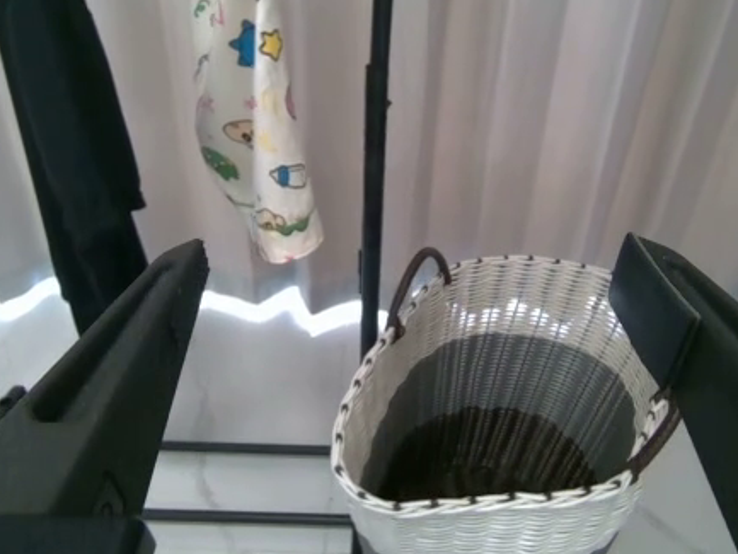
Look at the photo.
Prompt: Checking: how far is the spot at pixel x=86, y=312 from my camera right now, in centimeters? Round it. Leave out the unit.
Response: 69

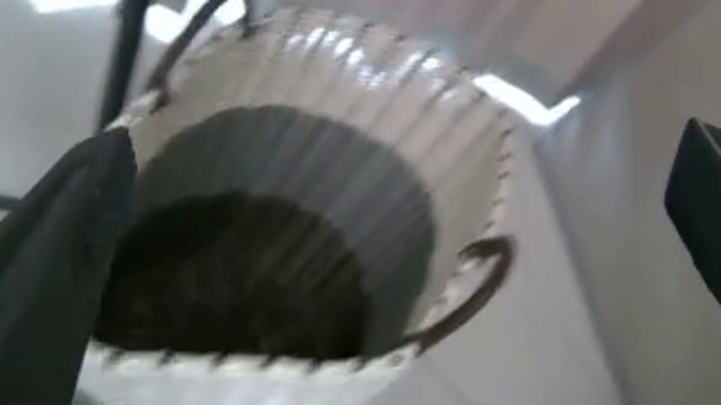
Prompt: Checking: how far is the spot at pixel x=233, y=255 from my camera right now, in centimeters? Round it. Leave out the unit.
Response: 99

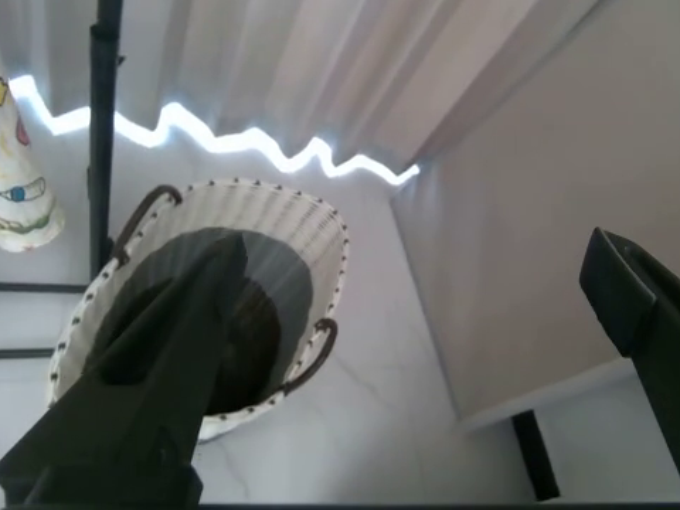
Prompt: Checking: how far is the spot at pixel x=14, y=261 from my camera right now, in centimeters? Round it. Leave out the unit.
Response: 100

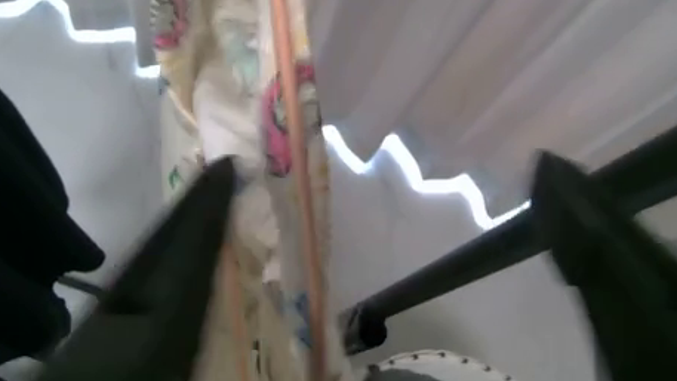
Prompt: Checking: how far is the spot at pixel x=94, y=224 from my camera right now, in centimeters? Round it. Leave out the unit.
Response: 102

